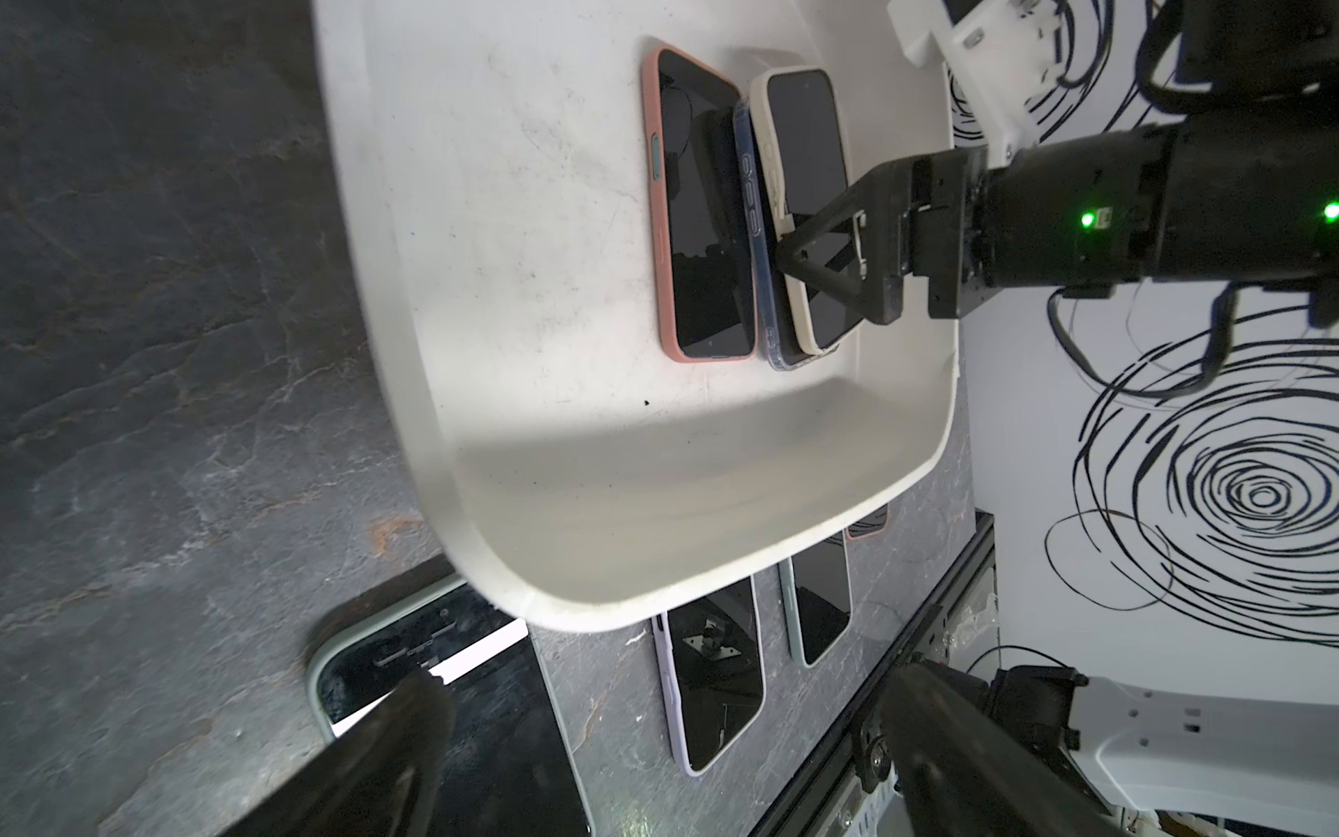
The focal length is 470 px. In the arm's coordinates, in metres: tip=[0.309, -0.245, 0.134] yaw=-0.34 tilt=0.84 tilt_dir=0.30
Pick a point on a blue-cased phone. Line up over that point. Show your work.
Blue-cased phone: pixel (757, 216)
Where the gripper would land: (556, 619)
Error right in the picture ≈ 0.162 m
Error up in the picture ≈ 0.165 m
Picture right, in the arm's axes = (cos(yaw), sin(yaw)) = (cos(-0.34), sin(-0.34)) = (0.943, -0.333)
Picture up, in the arm's axes = (-sin(yaw), cos(yaw)) = (0.333, 0.943)
Move = error right × picture right + error up × picture up = 0.162 × (0.943, -0.333) + 0.165 × (0.333, 0.943) = (0.208, 0.102) m
Goal = tip + move = (0.309, -0.245) + (0.208, 0.102) = (0.517, -0.143) m
Length of the move = √(0.208² + 0.102²) = 0.232 m
Lined up to begin with (within 0.02 m)? 0.232 ≥ 0.02, so no
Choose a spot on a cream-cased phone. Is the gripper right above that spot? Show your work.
Cream-cased phone: pixel (803, 124)
Where the gripper would land: (556, 619)
Error right in the picture ≈ 0.188 m
Error up in the picture ≈ 0.218 m
Picture right, in the arm's axes = (cos(yaw), sin(yaw)) = (cos(-0.34), sin(-0.34)) = (0.943, -0.333)
Picture up, in the arm's axes = (-sin(yaw), cos(yaw)) = (0.333, 0.943)
Move = error right × picture right + error up × picture up = 0.188 × (0.943, -0.333) + 0.218 × (0.333, 0.943) = (0.250, 0.143) m
Goal = tip + move = (0.309, -0.245) + (0.250, 0.143) = (0.559, -0.102) m
Length of the move = √(0.250² + 0.143²) = 0.288 m
Lined up (within 0.02 m)? 0.288 ≥ 0.02, so no
